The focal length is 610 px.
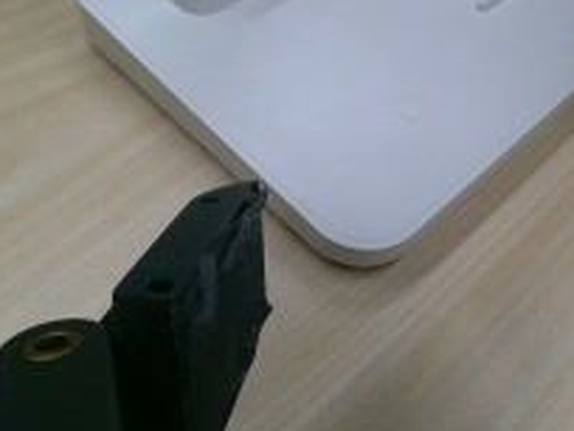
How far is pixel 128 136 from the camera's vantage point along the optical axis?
0.555ft

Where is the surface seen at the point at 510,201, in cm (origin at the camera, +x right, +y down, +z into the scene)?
(6.0, -0.4, 15.7)

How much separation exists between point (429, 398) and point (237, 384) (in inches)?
2.29

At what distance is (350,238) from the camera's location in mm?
137

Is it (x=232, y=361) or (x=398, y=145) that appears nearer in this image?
(x=232, y=361)

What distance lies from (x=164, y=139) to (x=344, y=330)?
71 millimetres

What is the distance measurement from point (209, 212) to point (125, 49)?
96 millimetres

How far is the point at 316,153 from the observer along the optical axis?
14.9 cm

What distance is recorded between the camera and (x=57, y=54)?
0.19 metres

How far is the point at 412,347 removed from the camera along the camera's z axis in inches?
5.34

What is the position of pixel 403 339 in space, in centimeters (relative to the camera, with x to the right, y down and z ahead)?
(2.7, 2.8, 13.7)

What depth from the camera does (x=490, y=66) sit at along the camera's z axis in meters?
0.17

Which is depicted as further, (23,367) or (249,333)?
(249,333)

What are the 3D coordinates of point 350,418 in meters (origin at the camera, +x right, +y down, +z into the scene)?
(0.013, 0.042, 0.128)

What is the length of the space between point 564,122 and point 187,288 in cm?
14.3

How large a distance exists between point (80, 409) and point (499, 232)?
0.12m

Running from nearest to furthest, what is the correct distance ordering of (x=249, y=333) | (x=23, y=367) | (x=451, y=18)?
(x=23, y=367) → (x=249, y=333) → (x=451, y=18)

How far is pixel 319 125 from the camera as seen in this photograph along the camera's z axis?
0.15 metres

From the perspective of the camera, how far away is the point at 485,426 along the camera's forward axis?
0.412 ft

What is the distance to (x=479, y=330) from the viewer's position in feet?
0.45

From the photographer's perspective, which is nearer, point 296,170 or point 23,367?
point 23,367

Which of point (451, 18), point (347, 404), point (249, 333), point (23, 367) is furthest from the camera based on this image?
point (451, 18)

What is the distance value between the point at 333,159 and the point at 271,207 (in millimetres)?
19
